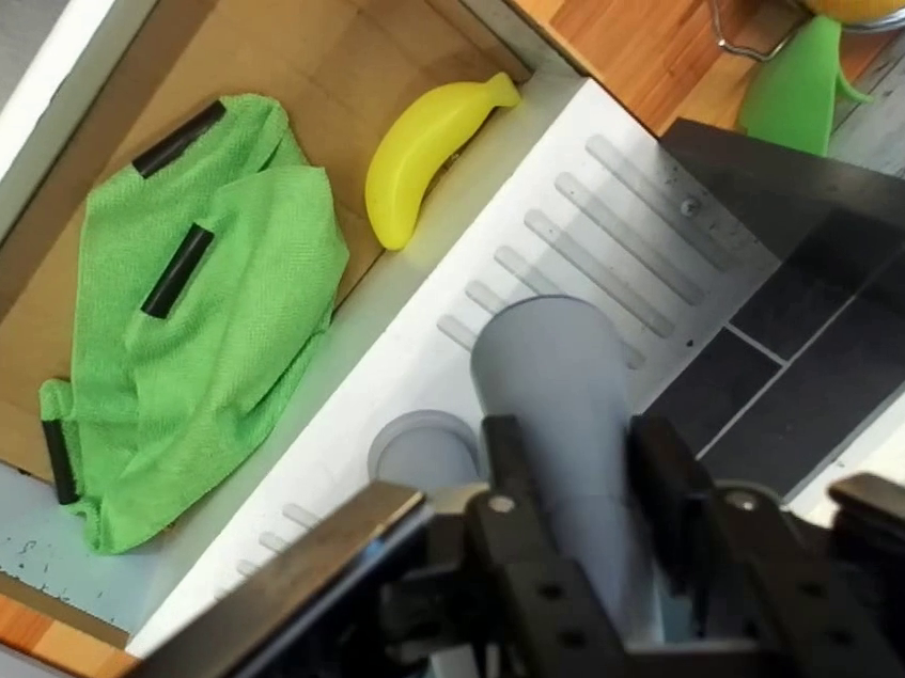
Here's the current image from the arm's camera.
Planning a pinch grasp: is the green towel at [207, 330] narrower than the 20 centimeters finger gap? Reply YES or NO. YES
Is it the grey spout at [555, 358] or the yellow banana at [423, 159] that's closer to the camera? I'd say the grey spout.
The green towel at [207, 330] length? I'd say 22.5 centimeters.
